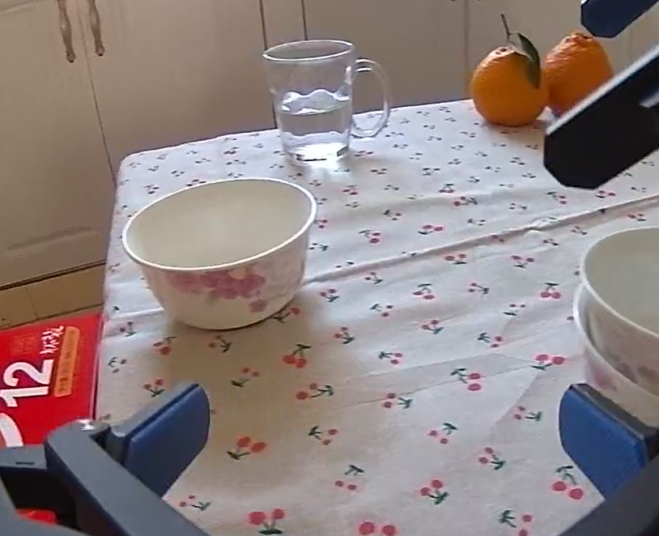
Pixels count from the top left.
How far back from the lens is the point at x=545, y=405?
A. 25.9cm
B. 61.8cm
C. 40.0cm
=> A
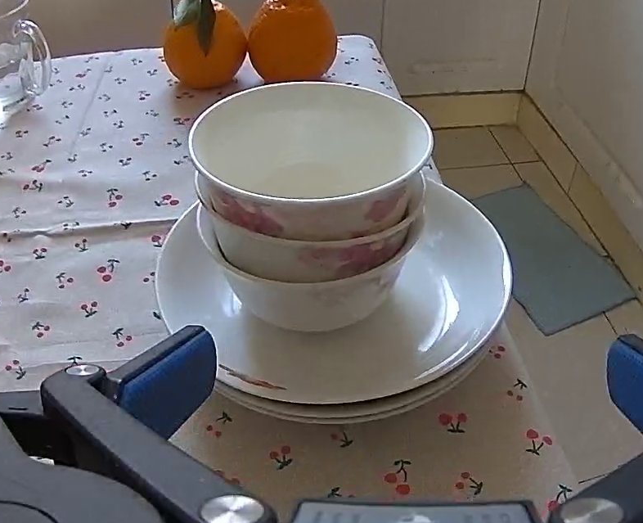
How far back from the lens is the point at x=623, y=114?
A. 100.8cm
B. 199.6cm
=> A
